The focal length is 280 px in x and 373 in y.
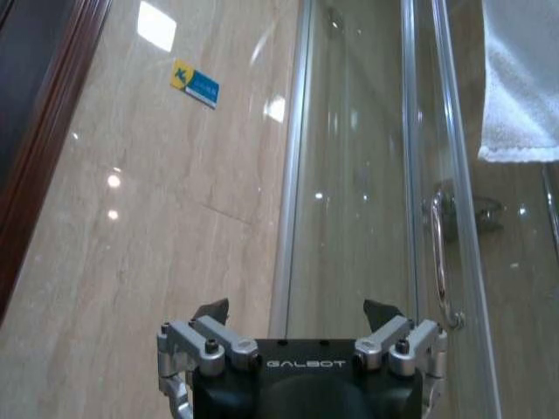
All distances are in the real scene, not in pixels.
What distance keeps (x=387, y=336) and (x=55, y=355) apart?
23.17 inches

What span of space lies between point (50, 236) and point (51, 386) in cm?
19.7

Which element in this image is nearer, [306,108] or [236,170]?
[236,170]

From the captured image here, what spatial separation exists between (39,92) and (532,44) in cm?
81.7

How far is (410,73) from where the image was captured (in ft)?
1.795

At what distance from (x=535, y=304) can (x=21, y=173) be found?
1.427 m

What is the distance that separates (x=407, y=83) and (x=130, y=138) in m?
0.587

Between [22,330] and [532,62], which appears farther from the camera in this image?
[22,330]

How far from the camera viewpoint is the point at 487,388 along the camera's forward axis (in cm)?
35.2

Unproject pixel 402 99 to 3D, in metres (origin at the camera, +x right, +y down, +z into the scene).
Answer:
(0.232, -0.161, 0.552)

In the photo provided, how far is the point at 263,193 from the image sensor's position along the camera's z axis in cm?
79.4

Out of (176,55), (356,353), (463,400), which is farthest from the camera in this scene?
(176,55)

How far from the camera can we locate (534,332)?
3.097 feet

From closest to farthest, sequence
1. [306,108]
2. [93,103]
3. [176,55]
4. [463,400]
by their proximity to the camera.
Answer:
[463,400] < [93,103] < [176,55] < [306,108]

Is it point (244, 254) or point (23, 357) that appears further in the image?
point (244, 254)

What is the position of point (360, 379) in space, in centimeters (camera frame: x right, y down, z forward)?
(3.3, 5.3, 11.9)

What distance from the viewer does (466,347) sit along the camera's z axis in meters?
0.377

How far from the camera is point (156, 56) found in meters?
0.705

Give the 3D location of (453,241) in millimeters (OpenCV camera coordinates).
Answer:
(255, 34, 423)

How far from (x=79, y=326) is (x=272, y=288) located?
0.412 metres

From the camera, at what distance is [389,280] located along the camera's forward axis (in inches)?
19.35

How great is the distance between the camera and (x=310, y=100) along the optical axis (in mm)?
902

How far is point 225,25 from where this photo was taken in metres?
0.840
